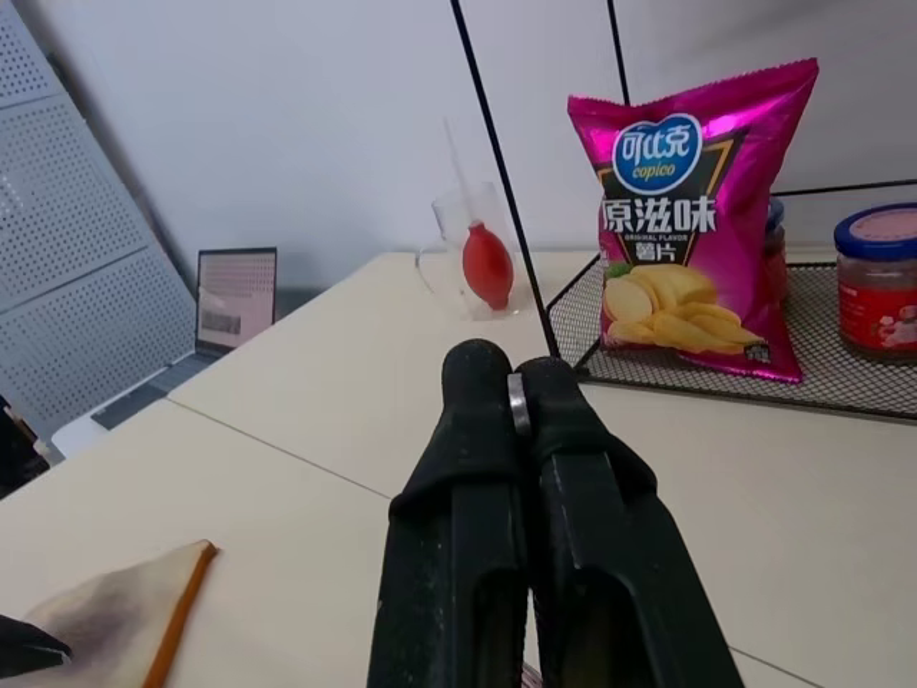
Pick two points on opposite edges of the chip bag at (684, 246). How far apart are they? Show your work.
True size ≈ 16.5 cm
Opposite edges: (679, 353), (693, 91)
Size in the image = √((693 - 679)² + (353 - 91)²) = 262 px
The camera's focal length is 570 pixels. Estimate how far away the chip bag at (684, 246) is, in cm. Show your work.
Distance from the camera = focal length · true size / size in the image = 570 · 16.5 / 262 = 35.9 cm
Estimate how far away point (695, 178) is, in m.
0.328
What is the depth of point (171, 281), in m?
1.478
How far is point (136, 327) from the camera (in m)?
1.435
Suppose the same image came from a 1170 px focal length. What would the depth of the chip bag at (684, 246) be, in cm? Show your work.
Distance from the camera = focal length · true size / size in the image = 1170 · 16.5 / 262 = 73.7 cm
